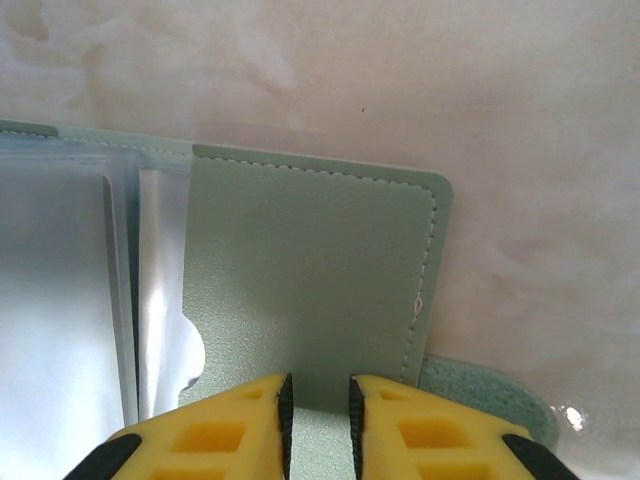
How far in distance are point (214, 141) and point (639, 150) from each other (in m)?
0.087

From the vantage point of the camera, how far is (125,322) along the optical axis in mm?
101

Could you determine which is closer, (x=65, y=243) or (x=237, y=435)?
(x=237, y=435)

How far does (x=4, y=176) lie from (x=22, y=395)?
0.213 ft

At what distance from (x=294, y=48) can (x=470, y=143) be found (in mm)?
43

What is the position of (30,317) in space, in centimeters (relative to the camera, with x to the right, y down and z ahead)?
(-8.0, 2.0, 10.8)

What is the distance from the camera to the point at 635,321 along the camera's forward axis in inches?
3.02

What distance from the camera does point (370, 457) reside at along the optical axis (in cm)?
7.1

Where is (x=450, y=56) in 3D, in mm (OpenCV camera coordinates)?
(26, -37, 77)

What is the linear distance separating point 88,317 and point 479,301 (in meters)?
0.098

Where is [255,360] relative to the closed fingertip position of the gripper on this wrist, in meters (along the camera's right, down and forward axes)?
(-0.016, -0.008, 0.001)

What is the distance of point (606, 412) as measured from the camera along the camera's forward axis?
0.267 ft

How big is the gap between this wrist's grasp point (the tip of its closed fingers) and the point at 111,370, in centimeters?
5.9

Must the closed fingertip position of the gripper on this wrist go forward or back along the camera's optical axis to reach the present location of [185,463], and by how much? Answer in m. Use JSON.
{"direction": "back", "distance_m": 0.036}

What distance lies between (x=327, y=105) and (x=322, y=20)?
0.017 m

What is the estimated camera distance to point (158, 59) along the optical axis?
0.094 m

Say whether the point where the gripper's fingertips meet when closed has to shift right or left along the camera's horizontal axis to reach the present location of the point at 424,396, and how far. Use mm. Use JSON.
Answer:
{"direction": "right", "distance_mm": 20}

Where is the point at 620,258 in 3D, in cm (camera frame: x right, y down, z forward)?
(5.8, 0.3, 7.5)

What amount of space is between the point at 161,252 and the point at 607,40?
0.101 metres

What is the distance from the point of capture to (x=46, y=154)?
9.8cm

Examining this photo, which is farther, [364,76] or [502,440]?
[364,76]

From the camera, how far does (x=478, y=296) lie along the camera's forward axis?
84mm

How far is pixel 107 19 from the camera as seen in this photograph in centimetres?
9.6

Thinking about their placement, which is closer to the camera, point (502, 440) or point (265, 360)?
point (502, 440)

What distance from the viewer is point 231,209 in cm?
8.9
